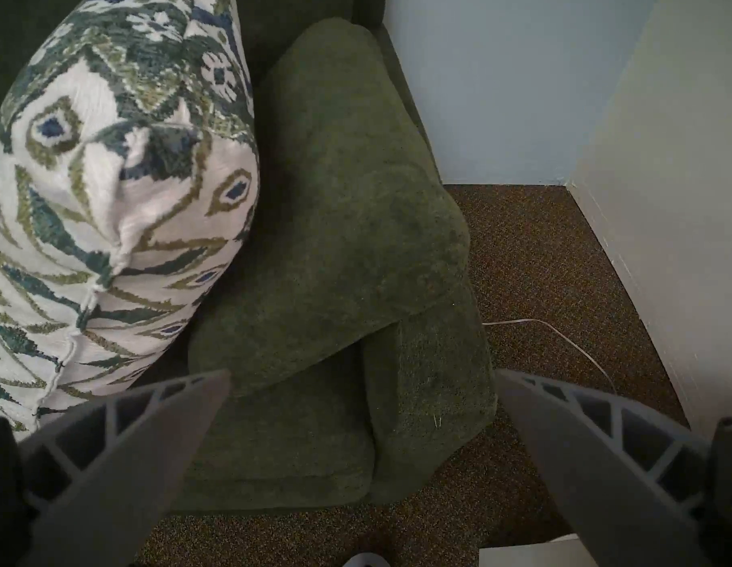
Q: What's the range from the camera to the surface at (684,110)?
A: 0.920 m
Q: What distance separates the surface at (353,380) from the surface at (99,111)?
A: 0.365 m
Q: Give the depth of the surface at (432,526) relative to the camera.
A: 0.821 m
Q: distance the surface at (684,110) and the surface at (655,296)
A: 0.552 m
